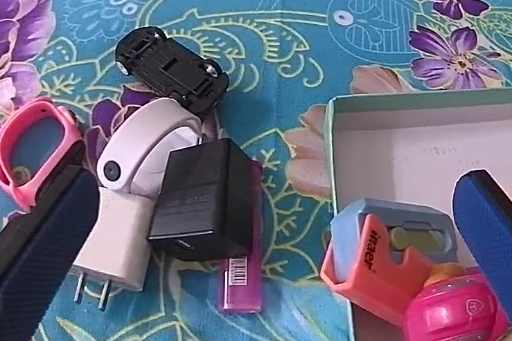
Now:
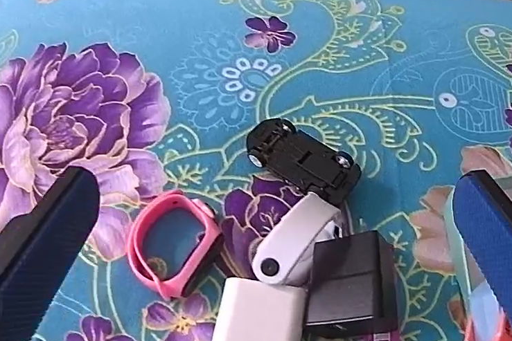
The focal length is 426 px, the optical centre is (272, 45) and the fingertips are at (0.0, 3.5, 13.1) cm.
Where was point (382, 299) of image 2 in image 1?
[226, 213]
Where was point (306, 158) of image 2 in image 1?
[172, 65]
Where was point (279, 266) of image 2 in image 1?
[121, 170]
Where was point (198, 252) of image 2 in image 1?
[53, 157]
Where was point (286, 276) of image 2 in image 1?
[128, 181]
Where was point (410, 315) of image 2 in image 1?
[277, 242]
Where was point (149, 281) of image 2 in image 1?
[7, 187]
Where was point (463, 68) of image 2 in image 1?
out of view
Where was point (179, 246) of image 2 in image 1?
[44, 154]
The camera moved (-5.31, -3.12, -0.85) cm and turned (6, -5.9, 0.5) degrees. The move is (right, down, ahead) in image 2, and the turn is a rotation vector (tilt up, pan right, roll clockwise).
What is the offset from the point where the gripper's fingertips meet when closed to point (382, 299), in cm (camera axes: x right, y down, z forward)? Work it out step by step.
Match in image 1: (226, 213)
Lens distortion: too large to triangulate
Depth ≈ 16.7 cm
Right of the camera ≈ 5.0 cm
Down from the camera ≈ 11.8 cm
From the fingertips = (right, down, depth) − fingertips = (5.0, 11.8, 16.7) − (0.0, 3.5, 13.1) = (5.0, 8.3, 3.6) cm
Between the fingers? no
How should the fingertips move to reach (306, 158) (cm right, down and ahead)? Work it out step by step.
Match in image 1: (172, 65)
Lens distortion: small
Without the rotation = (172, 65) rotated by (-6, 5.9, -0.5) degrees = (217, 110)
Parallax in x = 217 − 306 = -89 px
Pixels from centre = 217 − 272 = -55 px
Depth = (focal length × move right − pixels from centre × move ahead) ÷ parallax = (426 × (-5.31) − (-55) × (-0.85)) ÷ (-89) = (-2262.06 − 46.75) ÷ (-89) = -2308.81 ÷ (-89) = 25.9 cm
Right of the camera = (x − centre x) × depth ÷ focal length = (306 − 272) × 25.9 ÷ 426 = 2.1 cm
Down from the camera = (y − centre y) × depth ÷ focal length = (158 − 45) × 25.9 ÷ 426 = 6.9 cm
From the fingertips = (right, down, depth) − fingertips = (2.1, 6.9, 25.9) − (0.0, 3.5, 13.1) = (2.1, 3.4, 12.8) cm
Between the fingers? no
